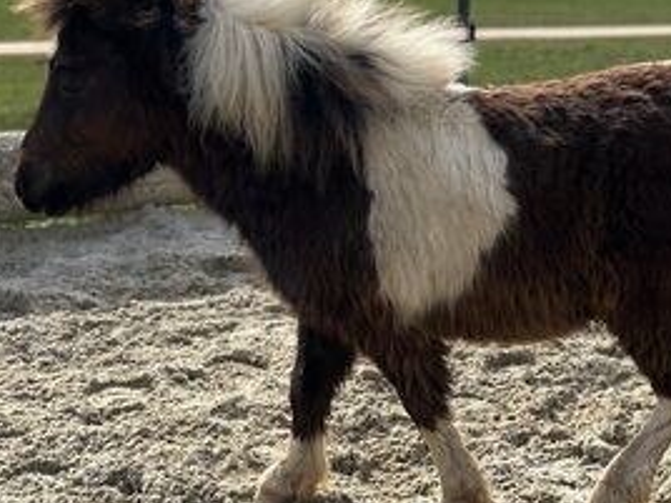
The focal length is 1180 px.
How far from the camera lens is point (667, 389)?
9.89 ft

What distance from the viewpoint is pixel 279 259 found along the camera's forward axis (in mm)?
3111

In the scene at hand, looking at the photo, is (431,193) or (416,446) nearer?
(431,193)

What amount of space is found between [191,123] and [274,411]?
118 cm

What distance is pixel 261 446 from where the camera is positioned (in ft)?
12.0

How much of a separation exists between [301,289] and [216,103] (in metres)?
0.52

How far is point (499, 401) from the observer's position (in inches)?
159

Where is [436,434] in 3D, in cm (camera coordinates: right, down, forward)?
(27, 48, 311)

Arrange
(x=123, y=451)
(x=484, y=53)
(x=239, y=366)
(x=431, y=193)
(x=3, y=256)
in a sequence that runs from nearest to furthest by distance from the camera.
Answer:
(x=431, y=193), (x=123, y=451), (x=239, y=366), (x=3, y=256), (x=484, y=53)

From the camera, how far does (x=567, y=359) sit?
4390mm

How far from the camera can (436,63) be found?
10.2 ft

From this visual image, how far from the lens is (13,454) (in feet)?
11.7

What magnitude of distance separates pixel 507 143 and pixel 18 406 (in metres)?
1.89

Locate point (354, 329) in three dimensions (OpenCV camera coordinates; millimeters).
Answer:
(51, 201, 3062)

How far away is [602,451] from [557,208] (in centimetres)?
108

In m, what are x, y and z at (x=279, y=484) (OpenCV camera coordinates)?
(-0.15, 0.64, 3.28)

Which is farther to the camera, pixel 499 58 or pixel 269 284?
pixel 499 58

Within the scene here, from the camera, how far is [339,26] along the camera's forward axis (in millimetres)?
3093

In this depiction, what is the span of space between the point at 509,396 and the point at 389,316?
119 cm

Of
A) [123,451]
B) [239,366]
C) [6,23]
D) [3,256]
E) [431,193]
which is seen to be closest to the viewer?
[431,193]

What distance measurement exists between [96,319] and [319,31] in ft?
6.74

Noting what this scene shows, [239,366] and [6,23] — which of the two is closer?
[239,366]

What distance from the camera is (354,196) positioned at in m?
3.01
